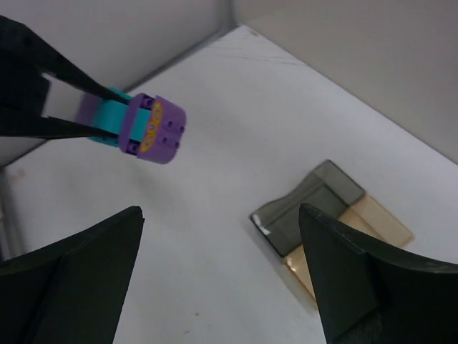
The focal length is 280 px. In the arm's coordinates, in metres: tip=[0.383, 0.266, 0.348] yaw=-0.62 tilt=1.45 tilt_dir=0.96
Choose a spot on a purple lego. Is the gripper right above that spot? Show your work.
Purple lego: pixel (159, 145)
Going straight down, the gripper lands at: (255, 305)
Gap right in the picture ≈ -0.068 m
Gap up in the picture ≈ 0.102 m
Picture right, in the arm's axes = (cos(yaw), sin(yaw)) = (cos(-0.62), sin(-0.62)) = (0.814, -0.581)
Picture up, in the arm's axes = (-sin(yaw), cos(yaw)) = (0.581, 0.814)
Move = gap right * picture right + gap up * picture up = -0.068 * (0.814, -0.581) + 0.102 * (0.581, 0.814) = (0.004, 0.123) m
Target = tip + move = (0.383, 0.266) + (0.004, 0.123) = (0.387, 0.389) m
Distance to move = sqrt(0.004^2 + 0.123^2) = 0.123 m
Lined up (within 0.02 m)? 0.123 >= 0.02, so no
